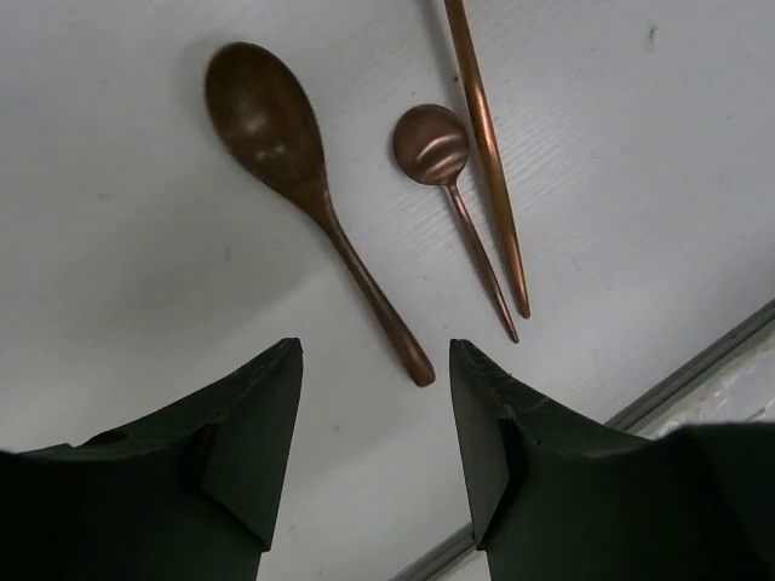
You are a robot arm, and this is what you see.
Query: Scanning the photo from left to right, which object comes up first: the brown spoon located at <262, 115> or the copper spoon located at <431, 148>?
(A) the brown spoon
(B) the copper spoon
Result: A
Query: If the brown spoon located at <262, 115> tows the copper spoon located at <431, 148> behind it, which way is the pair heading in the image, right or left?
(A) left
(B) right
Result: A
